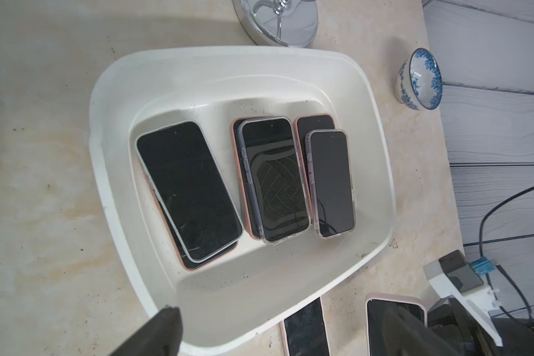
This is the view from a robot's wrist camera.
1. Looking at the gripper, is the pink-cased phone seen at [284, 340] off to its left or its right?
Right
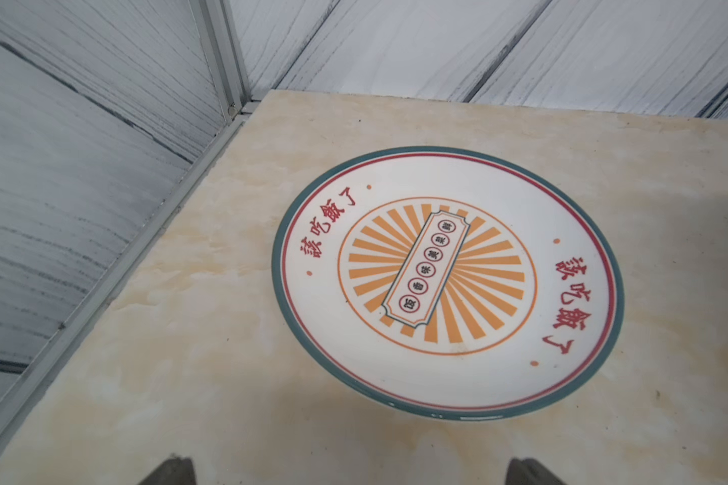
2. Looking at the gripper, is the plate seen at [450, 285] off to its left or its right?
Right
